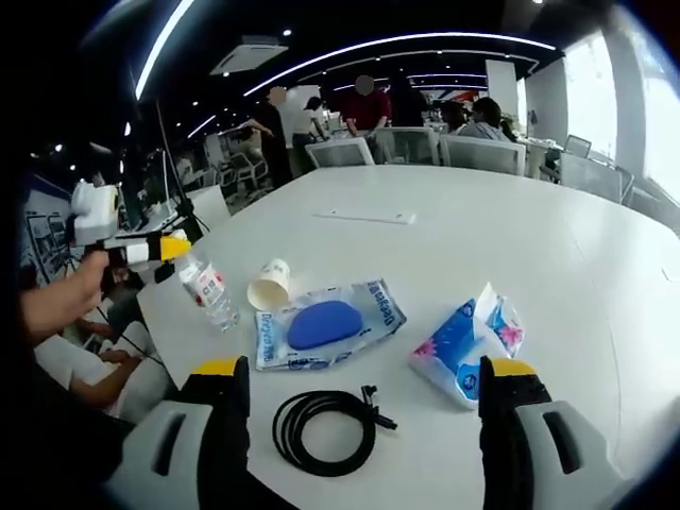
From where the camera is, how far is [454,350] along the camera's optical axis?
22.8 centimetres

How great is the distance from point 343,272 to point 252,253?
29.4 cm

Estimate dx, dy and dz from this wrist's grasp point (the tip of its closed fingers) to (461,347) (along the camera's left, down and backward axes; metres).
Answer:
(-0.107, 0.047, -0.097)

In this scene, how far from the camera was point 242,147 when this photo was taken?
3767 mm

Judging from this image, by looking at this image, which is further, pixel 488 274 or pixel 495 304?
pixel 488 274

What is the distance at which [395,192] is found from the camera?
76.5cm

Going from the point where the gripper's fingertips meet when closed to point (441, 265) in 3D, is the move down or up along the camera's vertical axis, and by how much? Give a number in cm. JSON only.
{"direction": "up", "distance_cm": 4.4}

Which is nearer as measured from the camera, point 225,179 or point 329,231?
point 329,231

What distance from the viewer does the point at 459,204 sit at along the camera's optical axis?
2.042 feet

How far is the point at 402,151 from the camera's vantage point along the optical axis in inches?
59.46

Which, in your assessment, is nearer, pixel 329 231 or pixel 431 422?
pixel 431 422

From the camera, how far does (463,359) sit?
0.213m

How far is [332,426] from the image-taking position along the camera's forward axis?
209 mm

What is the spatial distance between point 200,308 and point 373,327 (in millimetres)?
394

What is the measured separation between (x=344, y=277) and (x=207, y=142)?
17.849 feet

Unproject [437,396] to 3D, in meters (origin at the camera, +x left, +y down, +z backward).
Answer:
(-0.094, 0.165, -0.221)

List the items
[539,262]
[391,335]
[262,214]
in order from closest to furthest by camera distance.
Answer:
[391,335] < [539,262] < [262,214]

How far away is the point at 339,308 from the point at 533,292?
0.346 m

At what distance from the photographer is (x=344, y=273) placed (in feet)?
1.442

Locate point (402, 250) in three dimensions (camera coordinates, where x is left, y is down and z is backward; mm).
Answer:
(-94, -19, -475)

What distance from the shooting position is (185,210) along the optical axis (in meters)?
0.803

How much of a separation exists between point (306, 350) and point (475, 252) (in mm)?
375

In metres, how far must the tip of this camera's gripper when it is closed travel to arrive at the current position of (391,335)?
0.192

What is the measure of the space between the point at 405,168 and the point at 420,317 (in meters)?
0.905

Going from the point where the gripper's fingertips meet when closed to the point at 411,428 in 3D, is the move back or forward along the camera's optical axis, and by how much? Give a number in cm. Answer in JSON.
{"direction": "forward", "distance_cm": 6.7}

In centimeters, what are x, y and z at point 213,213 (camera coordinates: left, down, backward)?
(160.0, -50.8, -206.2)

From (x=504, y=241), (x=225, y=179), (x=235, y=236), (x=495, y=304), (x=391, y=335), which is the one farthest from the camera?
(x=225, y=179)
